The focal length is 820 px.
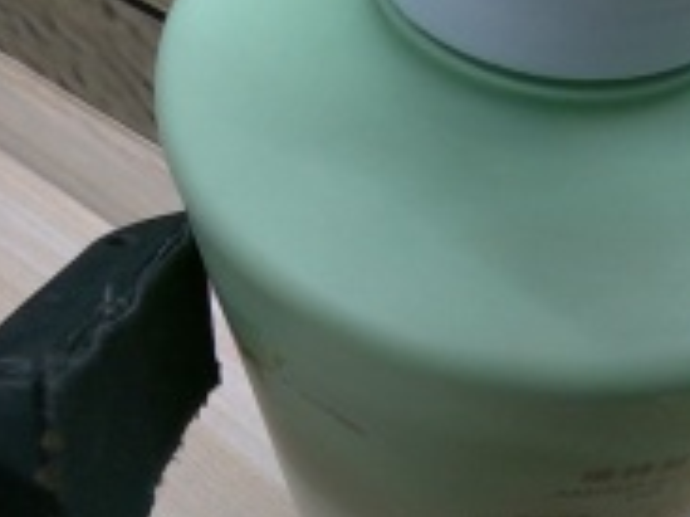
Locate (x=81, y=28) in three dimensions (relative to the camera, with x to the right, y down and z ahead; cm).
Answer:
(-8.8, -7.8, 28.7)

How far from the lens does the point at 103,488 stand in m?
0.075

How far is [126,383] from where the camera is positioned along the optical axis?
78mm

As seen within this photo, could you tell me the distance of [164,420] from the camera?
0.086m

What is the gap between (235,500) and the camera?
24.1 centimetres

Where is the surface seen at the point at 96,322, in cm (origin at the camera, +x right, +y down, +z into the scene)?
(-2.1, 0.5, 7.6)

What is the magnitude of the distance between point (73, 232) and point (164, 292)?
22.8cm

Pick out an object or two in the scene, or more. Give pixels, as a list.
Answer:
- bottle (548, 224)

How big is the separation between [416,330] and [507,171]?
0.53 inches

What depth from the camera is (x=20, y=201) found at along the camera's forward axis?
1.013 ft

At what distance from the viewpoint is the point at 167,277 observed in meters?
0.085

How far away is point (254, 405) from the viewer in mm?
256

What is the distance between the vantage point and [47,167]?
1.041 ft

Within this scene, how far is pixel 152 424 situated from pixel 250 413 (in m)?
0.174

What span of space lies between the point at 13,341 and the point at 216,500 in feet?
0.588
